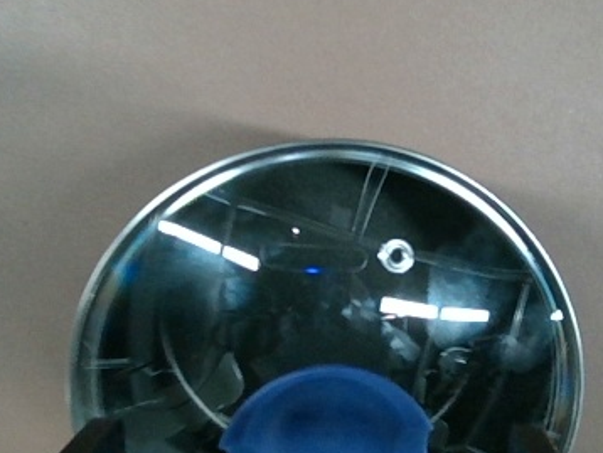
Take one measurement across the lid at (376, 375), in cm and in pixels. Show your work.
Actual size ≈ 16.9 cm
Edges: (71, 375), (580, 375)
Size in pixels = 580 − 71 = 509 px
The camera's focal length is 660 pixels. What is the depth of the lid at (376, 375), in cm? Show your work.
Depth = focal length × actual size / size in pixels = 660 × 16.9 / 509 = 21.9 cm
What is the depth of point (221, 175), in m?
0.206
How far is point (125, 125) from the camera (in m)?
0.283
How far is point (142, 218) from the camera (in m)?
0.204
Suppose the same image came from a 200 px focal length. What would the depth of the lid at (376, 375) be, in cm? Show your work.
Depth = focal length × actual size / size in pixels = 200 × 16.9 / 509 = 6.6 cm
